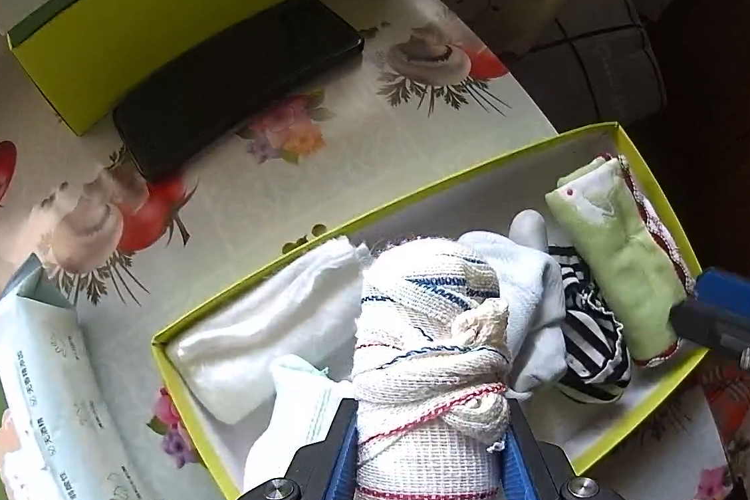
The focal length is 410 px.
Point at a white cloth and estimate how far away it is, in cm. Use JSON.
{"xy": [303, 312], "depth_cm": 16.9}
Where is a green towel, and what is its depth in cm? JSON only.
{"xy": [595, 207], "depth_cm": 20.2}
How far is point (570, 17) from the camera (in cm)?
44.5
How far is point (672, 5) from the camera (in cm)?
50.5
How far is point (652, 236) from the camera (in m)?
0.205
